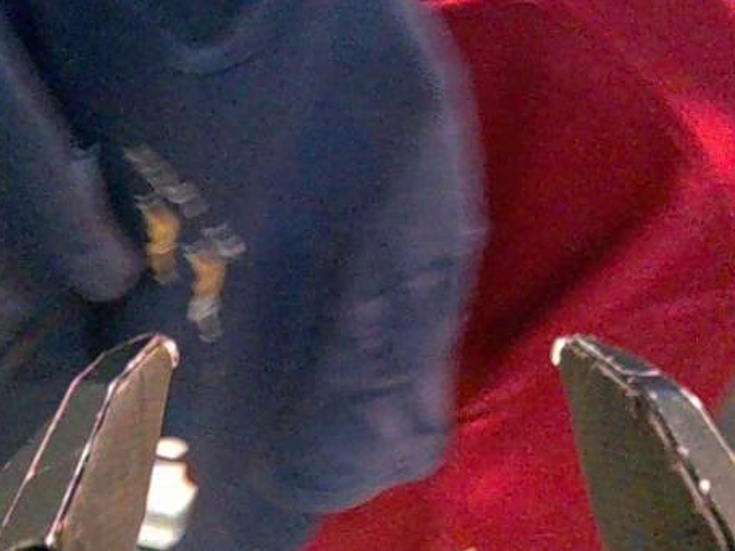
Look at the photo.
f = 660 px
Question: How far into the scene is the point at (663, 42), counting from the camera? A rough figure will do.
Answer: Around 23 cm.

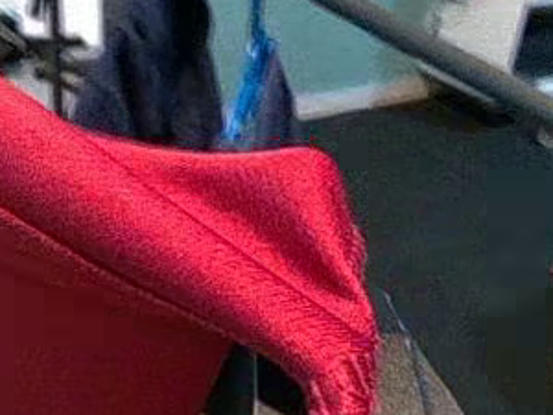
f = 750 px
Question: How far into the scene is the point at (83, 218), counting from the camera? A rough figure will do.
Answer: Around 9 cm.

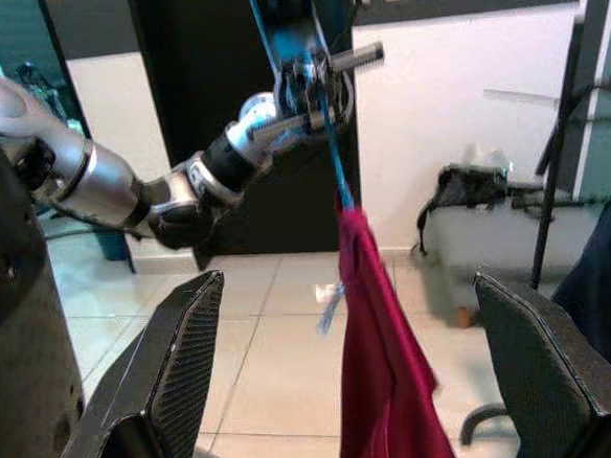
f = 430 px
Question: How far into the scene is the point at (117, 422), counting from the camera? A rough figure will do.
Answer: Around 7 cm.

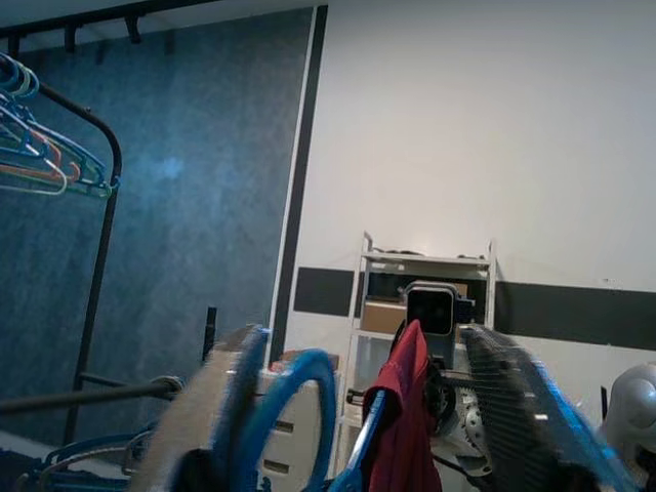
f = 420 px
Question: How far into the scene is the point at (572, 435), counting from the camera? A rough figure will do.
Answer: Around 7 cm.

